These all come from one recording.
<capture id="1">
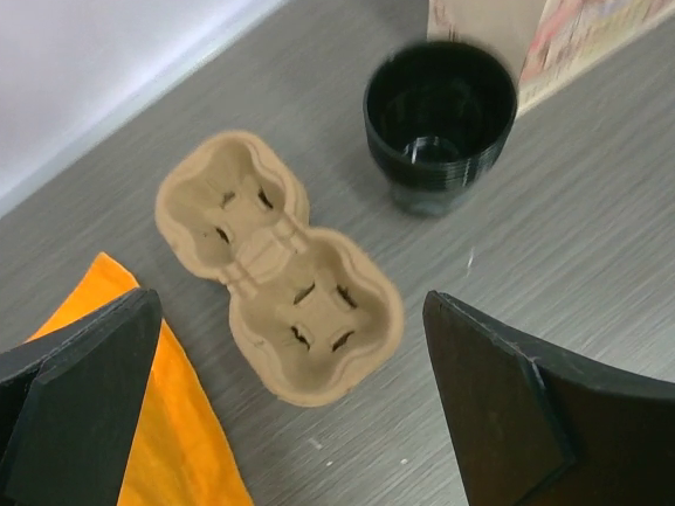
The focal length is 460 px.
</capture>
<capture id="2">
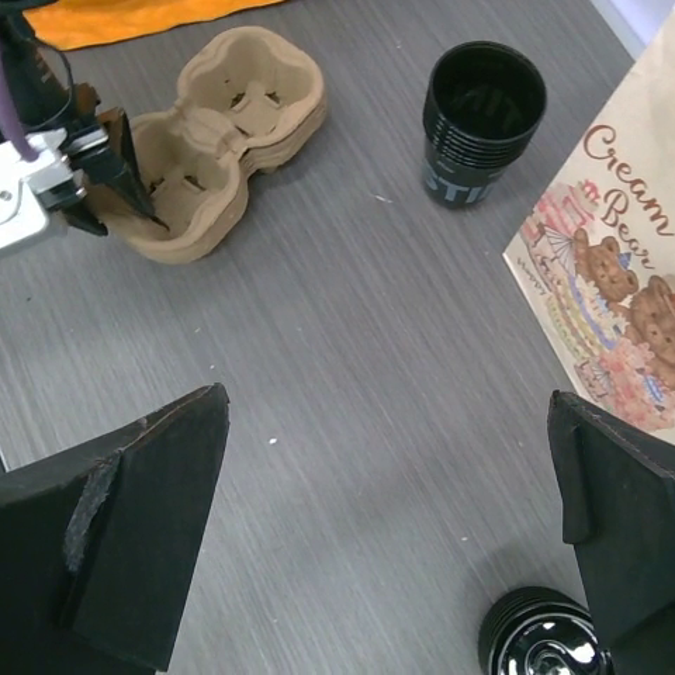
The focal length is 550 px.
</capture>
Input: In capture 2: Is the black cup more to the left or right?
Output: right
